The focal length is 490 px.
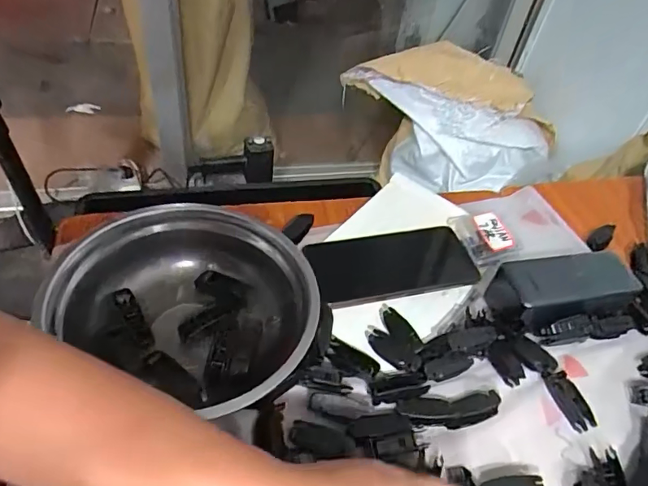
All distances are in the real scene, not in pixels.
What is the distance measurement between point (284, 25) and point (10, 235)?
1.336 m

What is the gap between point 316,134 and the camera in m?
1.452

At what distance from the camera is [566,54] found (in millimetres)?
1188

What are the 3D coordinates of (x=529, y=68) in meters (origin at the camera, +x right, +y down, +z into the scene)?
(0.504, -0.428, 1.205)

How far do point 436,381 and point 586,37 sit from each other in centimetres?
108.6

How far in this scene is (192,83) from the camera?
1174mm

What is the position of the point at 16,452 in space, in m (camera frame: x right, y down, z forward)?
(-0.153, 0.104, 0.245)

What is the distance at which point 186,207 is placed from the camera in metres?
0.447

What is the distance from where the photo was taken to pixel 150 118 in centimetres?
141.3

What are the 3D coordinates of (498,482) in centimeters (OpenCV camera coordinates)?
(12.6, 17.3, 35.5)

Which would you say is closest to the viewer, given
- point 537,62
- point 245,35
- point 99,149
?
point 245,35

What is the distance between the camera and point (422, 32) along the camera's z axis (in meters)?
1.293

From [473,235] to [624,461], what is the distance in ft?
0.770

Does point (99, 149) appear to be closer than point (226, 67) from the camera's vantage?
No

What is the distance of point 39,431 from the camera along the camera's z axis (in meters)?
0.246

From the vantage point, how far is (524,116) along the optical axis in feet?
3.542

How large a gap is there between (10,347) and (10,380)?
0.059 feet

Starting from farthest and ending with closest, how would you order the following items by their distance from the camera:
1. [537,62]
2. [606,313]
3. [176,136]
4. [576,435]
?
[176,136] > [537,62] > [606,313] > [576,435]

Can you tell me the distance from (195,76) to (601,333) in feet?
3.301

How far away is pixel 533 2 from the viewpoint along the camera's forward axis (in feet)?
3.534

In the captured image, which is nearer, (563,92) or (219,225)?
(219,225)

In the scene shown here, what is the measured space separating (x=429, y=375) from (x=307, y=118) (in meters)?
1.072

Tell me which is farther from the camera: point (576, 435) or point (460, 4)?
point (460, 4)
